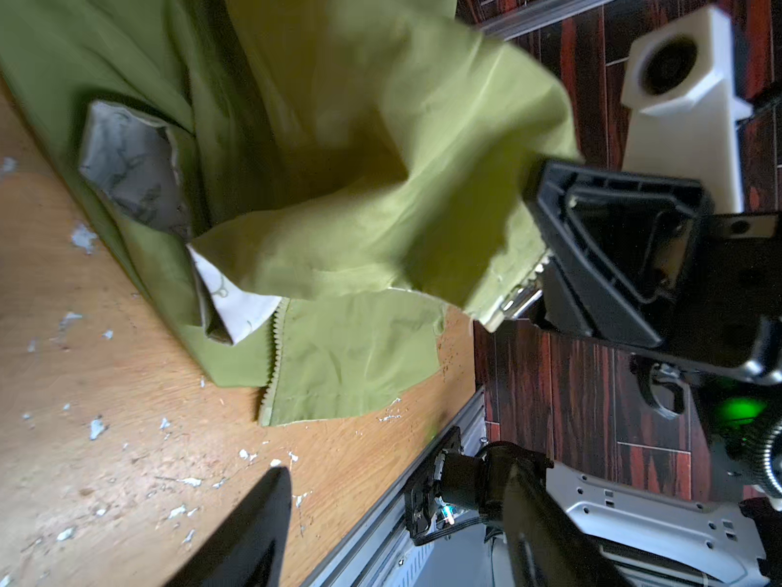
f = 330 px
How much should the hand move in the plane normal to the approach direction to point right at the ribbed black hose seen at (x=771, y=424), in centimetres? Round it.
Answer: Right by 21 centimetres, down by 5 centimetres
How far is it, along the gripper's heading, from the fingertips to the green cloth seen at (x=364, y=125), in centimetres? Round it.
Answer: Roughly 7 centimetres
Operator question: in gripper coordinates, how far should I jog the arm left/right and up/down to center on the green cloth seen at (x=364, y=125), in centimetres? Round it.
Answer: Left by 1 centimetre, up by 9 centimetres
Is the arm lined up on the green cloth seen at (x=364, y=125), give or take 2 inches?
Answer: No
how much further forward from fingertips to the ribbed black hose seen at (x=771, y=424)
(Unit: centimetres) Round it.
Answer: Roughly 7 centimetres
